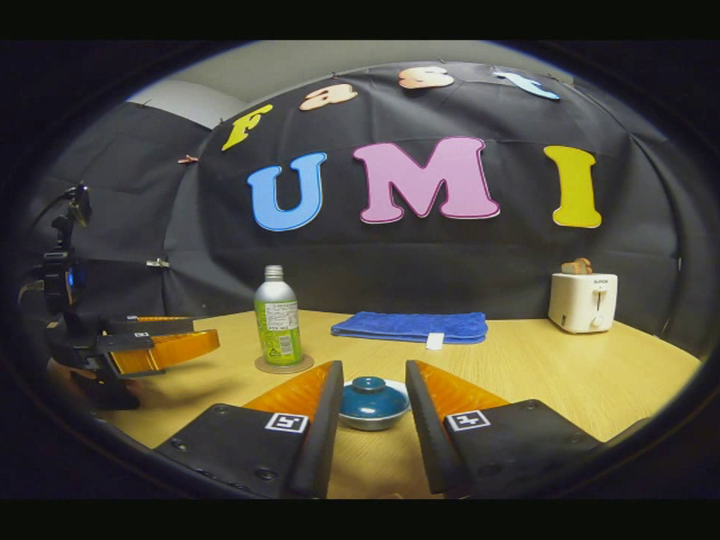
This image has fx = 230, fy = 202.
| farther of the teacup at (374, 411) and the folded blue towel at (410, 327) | the folded blue towel |
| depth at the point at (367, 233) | 0.556 metres |
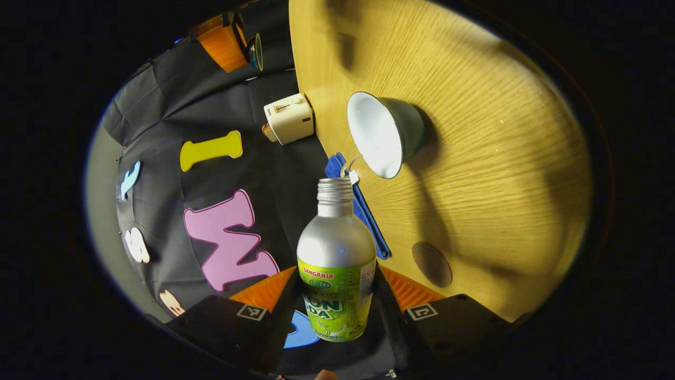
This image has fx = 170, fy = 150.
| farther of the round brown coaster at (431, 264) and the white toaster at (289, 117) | the white toaster |
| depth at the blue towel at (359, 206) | 0.399 metres |
